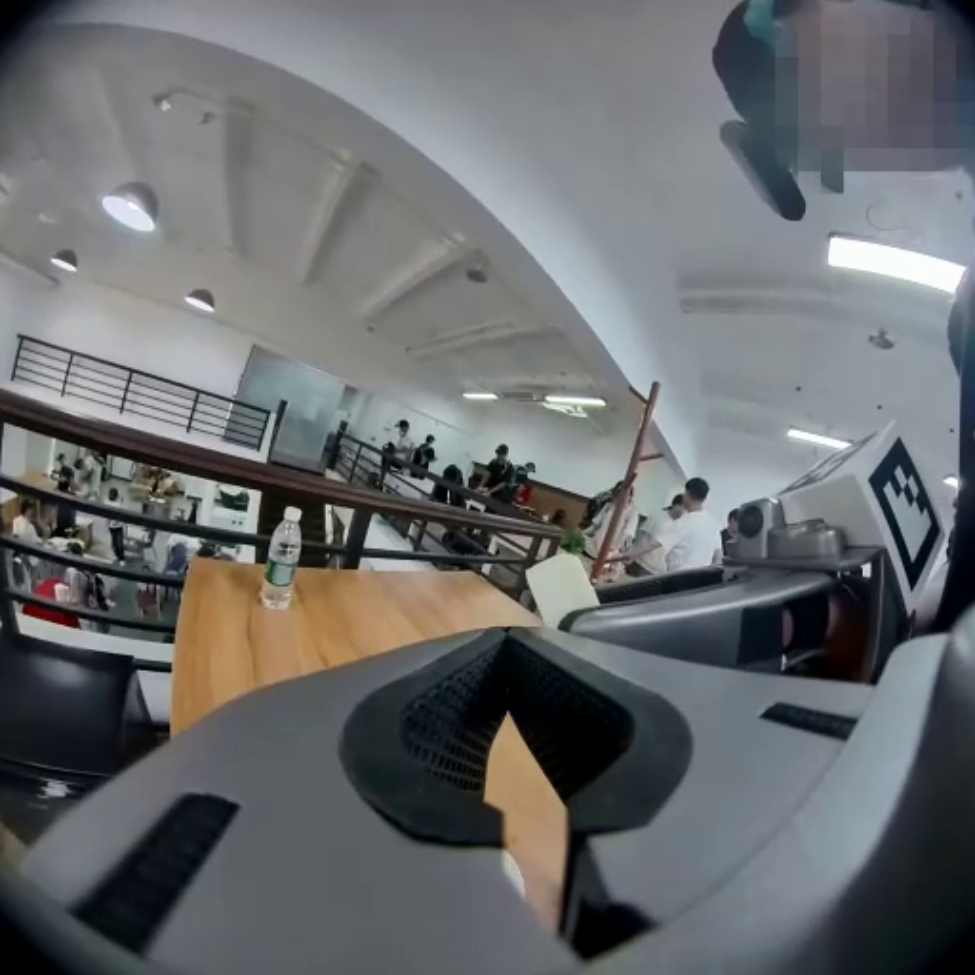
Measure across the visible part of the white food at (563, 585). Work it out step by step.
Physical span ≈ 2.6 cm
Edge pixels: (536, 601), (588, 572)
Span in pixels = √((588 − 536)² + (601 − 572)²) = 60 px
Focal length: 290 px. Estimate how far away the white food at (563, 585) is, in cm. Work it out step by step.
Distance = focal length × physical span / span in pixels = 290 × 2.6 / 60 = 12.6 cm
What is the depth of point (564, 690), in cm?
7.3
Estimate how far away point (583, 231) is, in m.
1.250
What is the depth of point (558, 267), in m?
1.145
